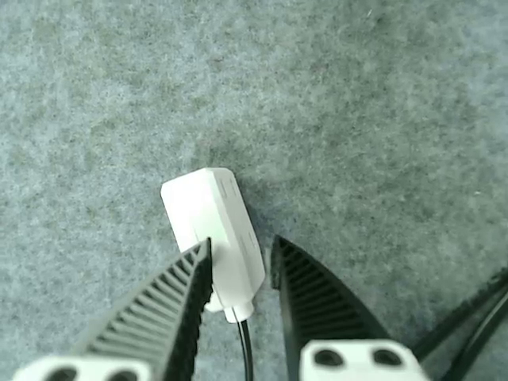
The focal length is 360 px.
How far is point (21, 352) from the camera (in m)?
0.155
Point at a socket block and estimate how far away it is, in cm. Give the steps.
Pixel: (212, 230)
Opposite edges: (192, 172), (245, 319)
Size in pixels = sqrt((245 - 192)**2 + (319 - 172)**2) = 156 px
Actual size ~ 5.9 cm
Depth = focal length * actual size / size in pixels = 360 * 5.9 / 156 = 13.6 cm
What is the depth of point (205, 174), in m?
0.130
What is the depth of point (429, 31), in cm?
14.7
